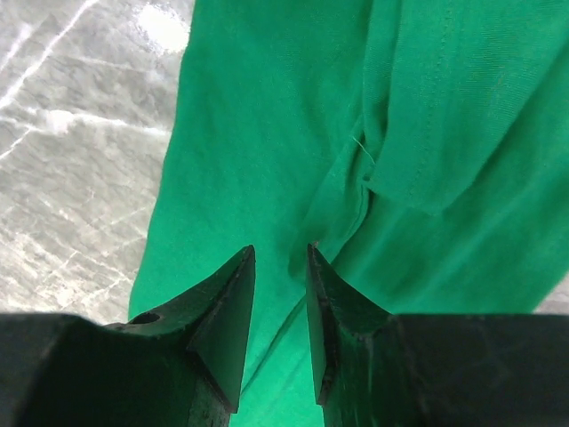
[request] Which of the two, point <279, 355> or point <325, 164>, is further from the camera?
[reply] Point <279, 355>
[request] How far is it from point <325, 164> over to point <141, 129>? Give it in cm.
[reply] 9.9 cm
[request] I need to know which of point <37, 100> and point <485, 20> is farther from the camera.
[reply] Point <37, 100>
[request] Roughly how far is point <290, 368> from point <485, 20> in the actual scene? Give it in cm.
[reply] 20.3 cm
